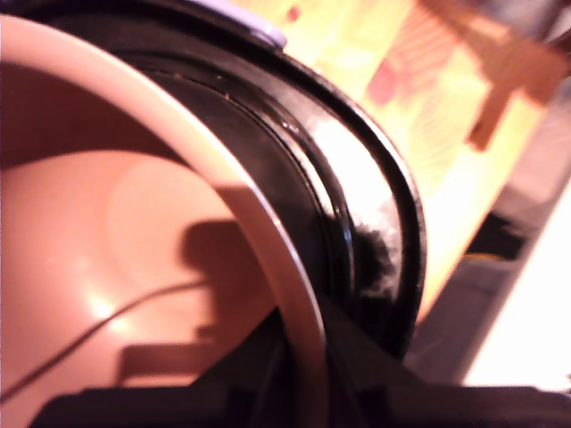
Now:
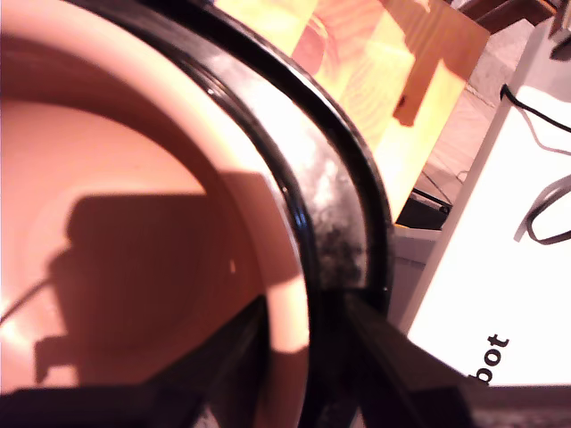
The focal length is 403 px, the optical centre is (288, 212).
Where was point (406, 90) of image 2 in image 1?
[481, 117]
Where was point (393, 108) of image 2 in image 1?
[466, 134]
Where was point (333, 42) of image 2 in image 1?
[405, 75]
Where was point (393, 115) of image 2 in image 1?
[465, 142]
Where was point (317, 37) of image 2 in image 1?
[390, 70]
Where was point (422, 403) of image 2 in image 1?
on the gripper
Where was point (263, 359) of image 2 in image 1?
on the gripper
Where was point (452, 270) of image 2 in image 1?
[527, 299]
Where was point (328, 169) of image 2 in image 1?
[372, 179]
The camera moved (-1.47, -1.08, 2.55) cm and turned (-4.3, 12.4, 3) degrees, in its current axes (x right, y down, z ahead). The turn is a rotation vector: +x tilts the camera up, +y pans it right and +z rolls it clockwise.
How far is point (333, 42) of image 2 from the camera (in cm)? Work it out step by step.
Match in image 1: (405, 75)
Lens distortion: small
With the camera's turn undone = (405, 75) rotated by (4.3, -12.4, -3) degrees = (309, 42)
Shift in x = 309 - 333 = -24 px
Pixels from centre = 309 - 288 = 21 px
Depth = (focal length · move right - pixels from centre · move ahead) / shift = (403 · (-1.47) - 21 · 2.55) / (-24) = (-592.41 - 53.55) / (-24) = -645.96 / (-24) = 26.9 cm
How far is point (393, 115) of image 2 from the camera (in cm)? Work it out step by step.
Match in image 1: (465, 142)
Lens distortion: small
With the camera's turn undone = (465, 142) rotated by (4.3, -12.4, -3) degrees = (366, 109)
Shift in x = 366 - 393 = -27 px
Pixels from centre = 366 - 288 = 78 px
Depth = (focal length · move right - pixels from centre · move ahead) / shift = (403 · (-1.47) - 78 · 2.55) / (-27) = (-592.41 - 198.9) / (-27) = -791.31 / (-27) = 29.3 cm
